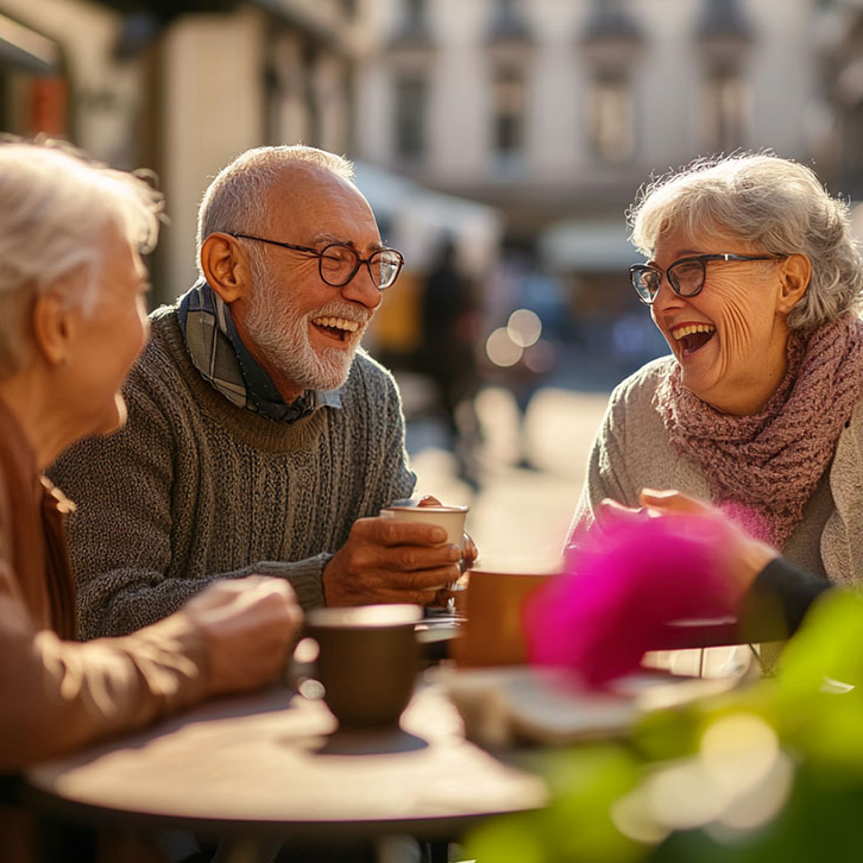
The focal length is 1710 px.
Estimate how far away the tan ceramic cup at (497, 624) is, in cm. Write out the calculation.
Endpoints: (457, 665), (555, 574)
Physical span ≈ 17.4 cm
Apparent span = √((555 - 457)² + (665 - 574)²) = 134 px
Distance = focal length · physical span / apparent span = 1710 · 17.4 / 134 = 222.0 cm
